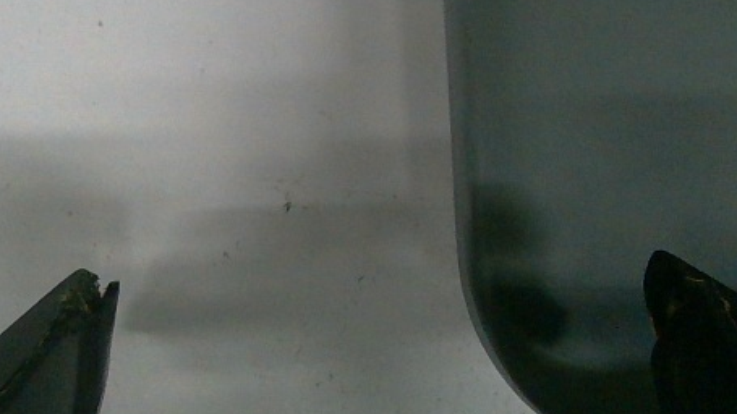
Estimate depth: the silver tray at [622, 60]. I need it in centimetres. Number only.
11.9
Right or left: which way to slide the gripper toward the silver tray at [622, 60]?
right
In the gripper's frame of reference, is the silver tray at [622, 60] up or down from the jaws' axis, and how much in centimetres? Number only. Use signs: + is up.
+2.2
